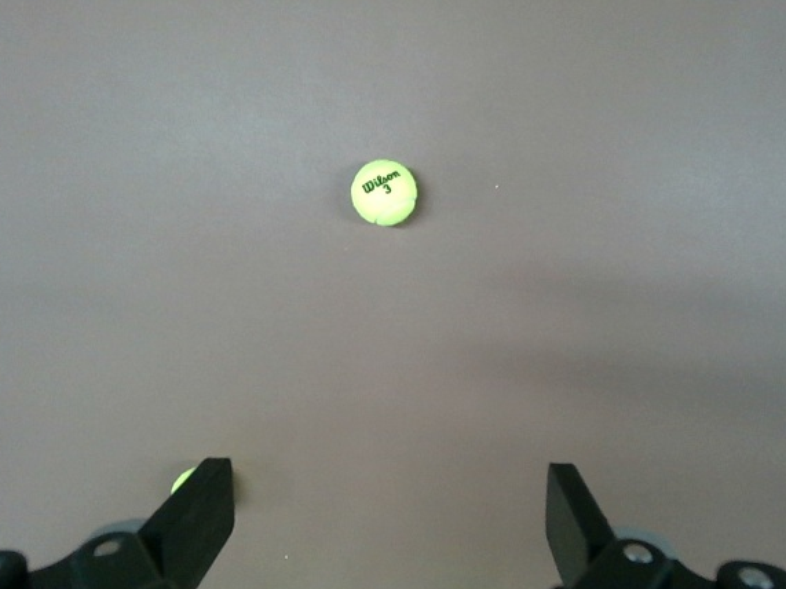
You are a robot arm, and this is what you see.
**Question:** Would a 20 cm slot accommodate the tennis ball at <384, 187> widthwise?
**Answer:** Yes

